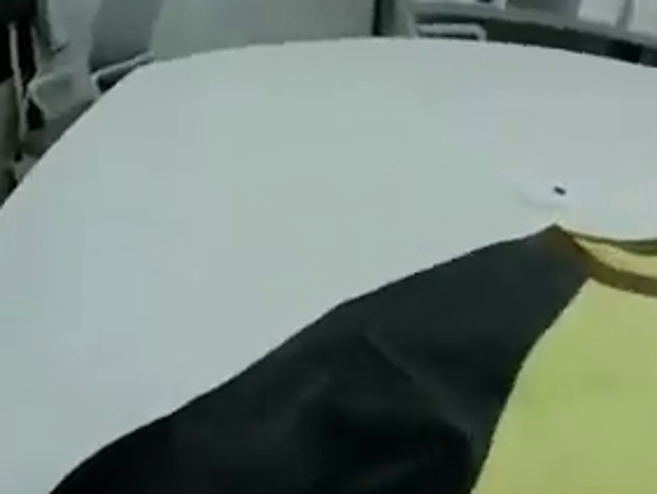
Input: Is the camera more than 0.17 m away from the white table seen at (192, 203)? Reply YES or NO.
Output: YES
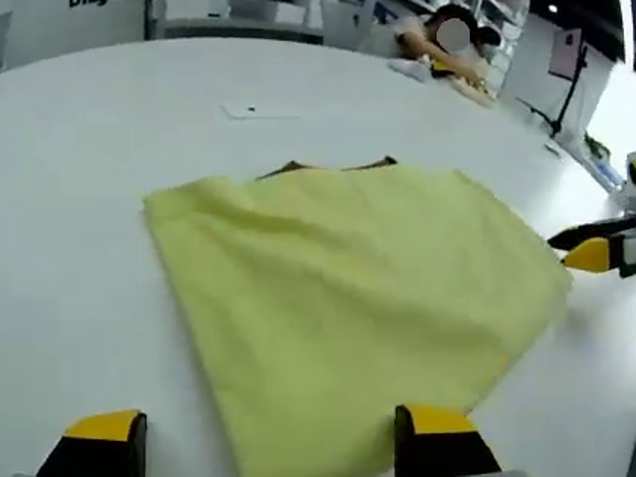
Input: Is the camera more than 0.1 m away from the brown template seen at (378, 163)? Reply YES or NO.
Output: YES
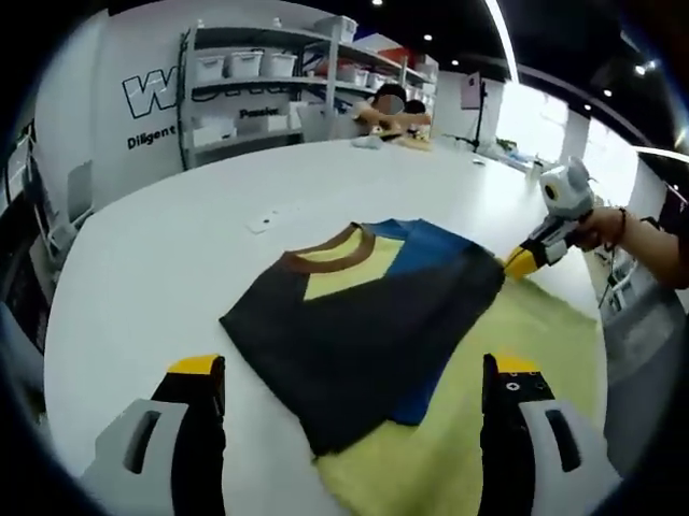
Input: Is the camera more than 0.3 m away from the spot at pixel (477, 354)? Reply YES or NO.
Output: NO
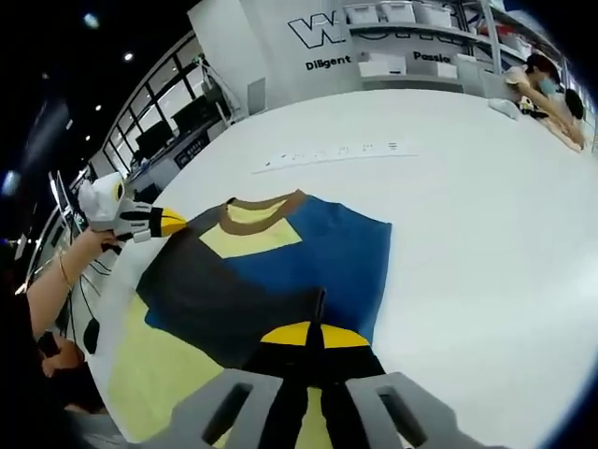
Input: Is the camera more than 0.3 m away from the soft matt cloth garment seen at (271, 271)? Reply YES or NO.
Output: NO
